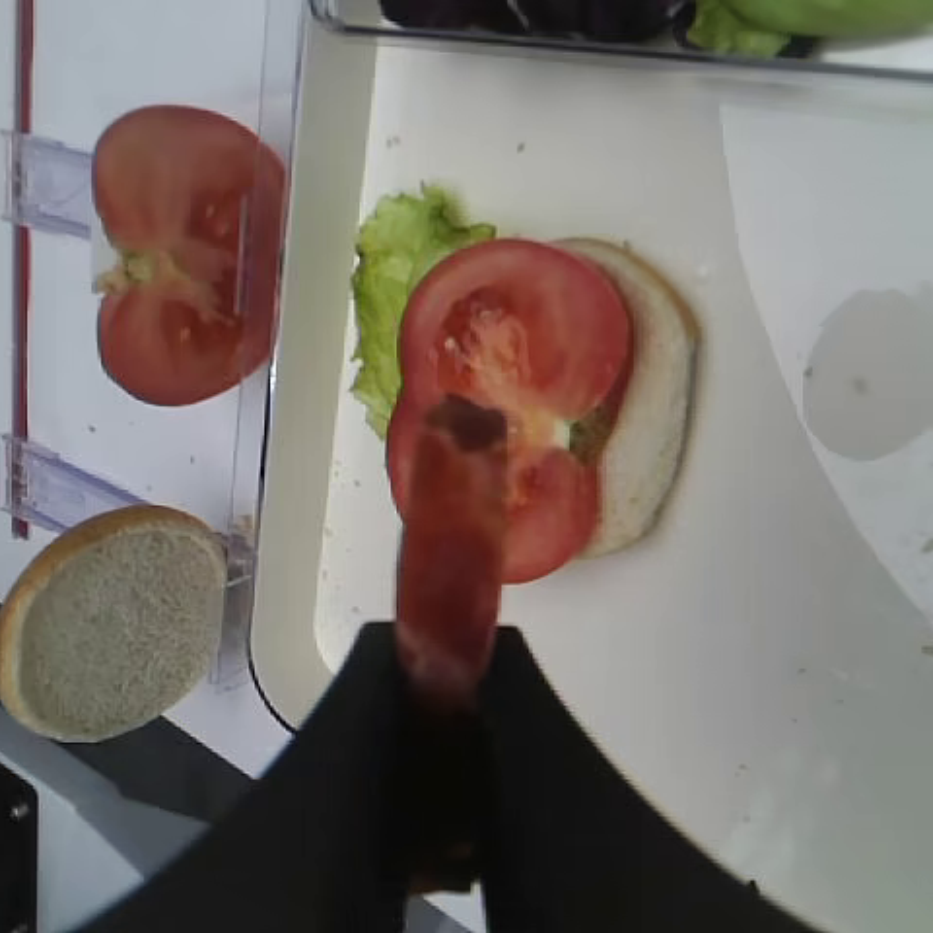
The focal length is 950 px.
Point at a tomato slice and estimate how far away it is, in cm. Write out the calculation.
Position in the image: (187, 183)
Endpoints: (188, 107), (188, 403)
Size in pixels = 403 - 107 = 296 px
Real size ~ 9.2 cm
Distance = focal length * real size / size in pixels = 950 * 9.2 / 296 = 29.5 cm
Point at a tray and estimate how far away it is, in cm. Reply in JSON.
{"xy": [817, 669], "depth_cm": 24.5}
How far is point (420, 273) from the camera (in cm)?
26.9
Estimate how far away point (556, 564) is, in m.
0.256
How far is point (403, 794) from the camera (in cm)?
7.9
